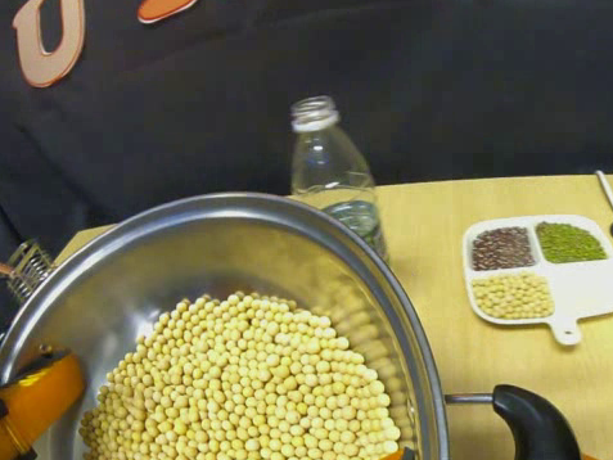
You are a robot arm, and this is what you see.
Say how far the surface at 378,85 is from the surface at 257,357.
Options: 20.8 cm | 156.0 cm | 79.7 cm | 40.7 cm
40.7 cm
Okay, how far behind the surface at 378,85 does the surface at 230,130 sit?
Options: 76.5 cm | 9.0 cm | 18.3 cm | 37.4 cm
9.0 cm
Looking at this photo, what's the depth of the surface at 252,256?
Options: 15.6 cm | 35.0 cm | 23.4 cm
23.4 cm
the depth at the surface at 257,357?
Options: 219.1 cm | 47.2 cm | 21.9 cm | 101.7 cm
21.9 cm
